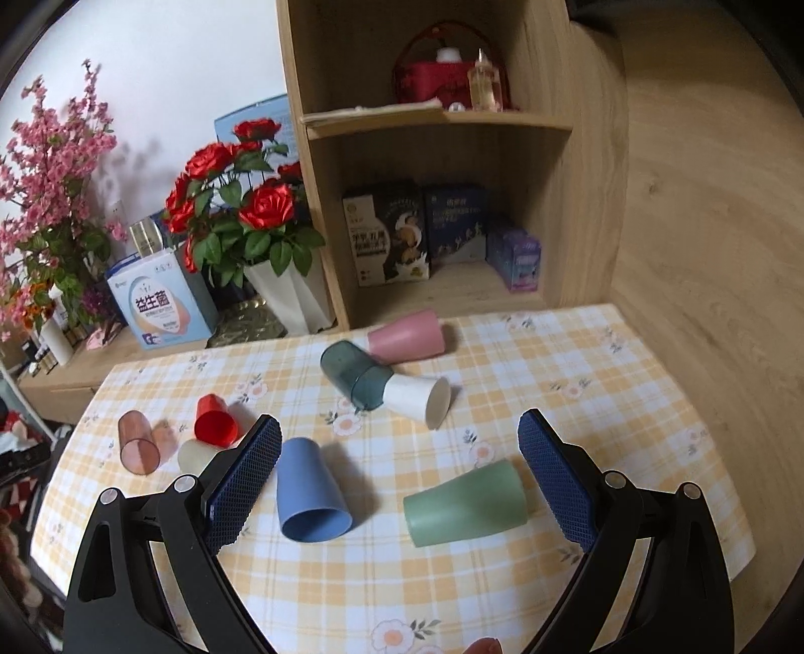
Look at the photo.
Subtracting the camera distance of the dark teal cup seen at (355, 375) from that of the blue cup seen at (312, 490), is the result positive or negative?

Negative.

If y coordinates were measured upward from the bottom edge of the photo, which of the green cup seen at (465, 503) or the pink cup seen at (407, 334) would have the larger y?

The pink cup.

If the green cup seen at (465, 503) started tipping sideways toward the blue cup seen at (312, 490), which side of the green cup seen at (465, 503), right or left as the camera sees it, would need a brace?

Left.

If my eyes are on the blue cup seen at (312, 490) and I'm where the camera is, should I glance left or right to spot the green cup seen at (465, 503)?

Right.

